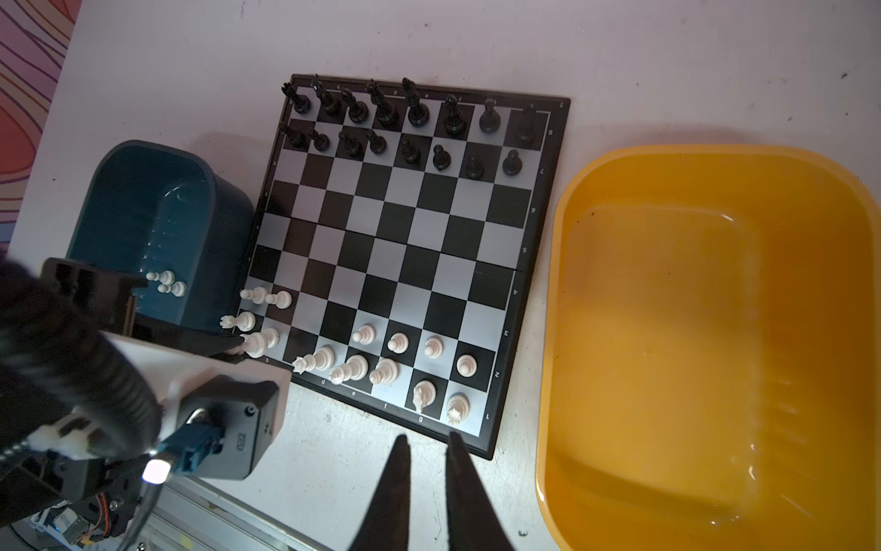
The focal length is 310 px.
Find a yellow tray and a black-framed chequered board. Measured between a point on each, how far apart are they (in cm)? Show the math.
Yellow tray: pixel (708, 441), depth ≈ 22.2 cm
Black-framed chequered board: pixel (396, 245), depth ≈ 28.0 cm
Offset in the image plane ≈ 26.7 cm
Depth offset = 28.0 - 22.2 = 5.8 cm
Straight-line distance = √(offset in the image plane² + depth offset²) = √(26.7² + 5.8²) = 27.3 cm
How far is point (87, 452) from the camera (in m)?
0.11
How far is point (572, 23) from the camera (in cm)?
28.1
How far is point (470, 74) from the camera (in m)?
0.30
